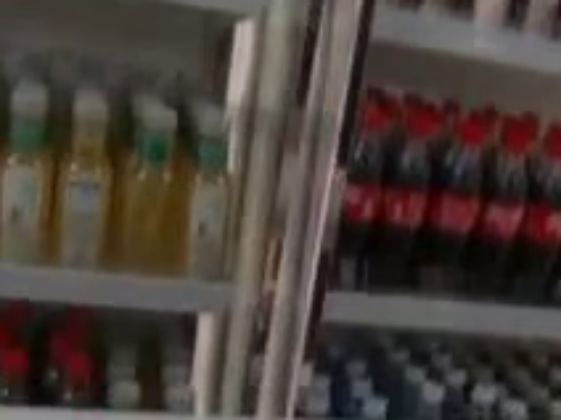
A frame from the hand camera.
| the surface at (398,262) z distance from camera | 115 centimetres. |
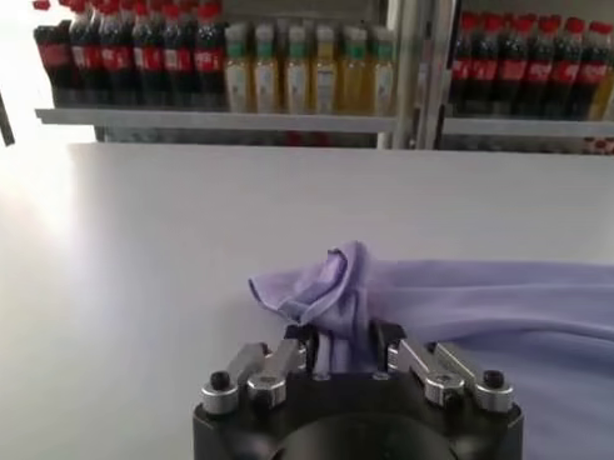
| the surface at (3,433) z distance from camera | 17 centimetres. |
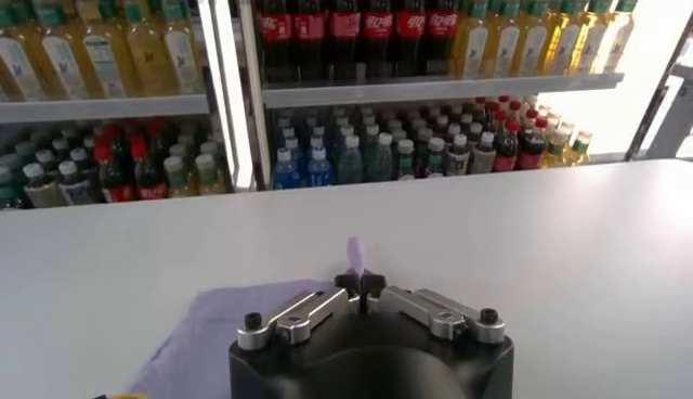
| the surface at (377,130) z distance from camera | 91 centimetres. |
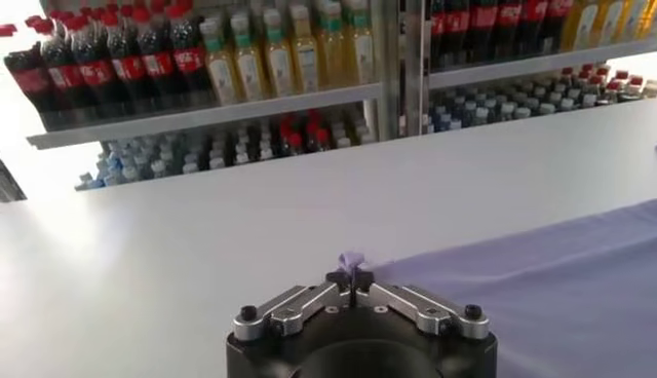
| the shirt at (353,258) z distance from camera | 25 centimetres. |
